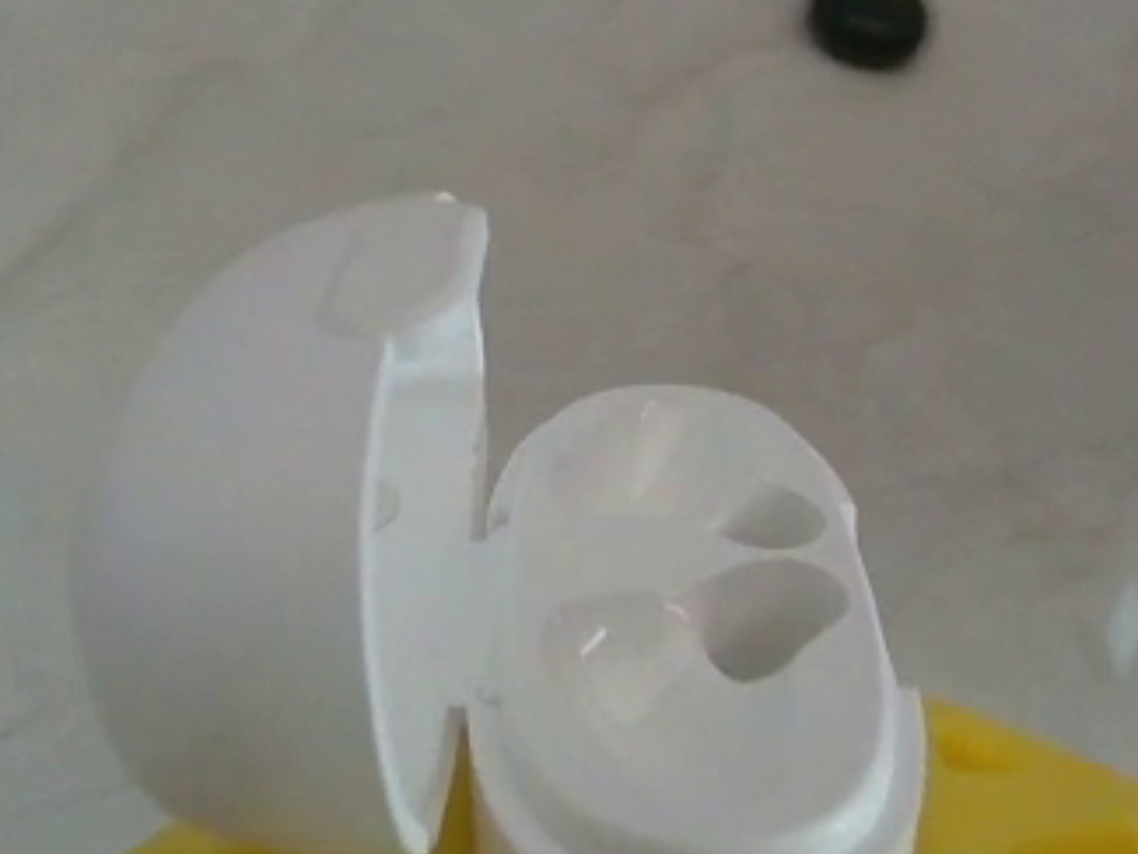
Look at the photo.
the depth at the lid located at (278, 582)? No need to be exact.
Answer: about 6 cm
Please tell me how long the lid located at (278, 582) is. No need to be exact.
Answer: about 3 cm
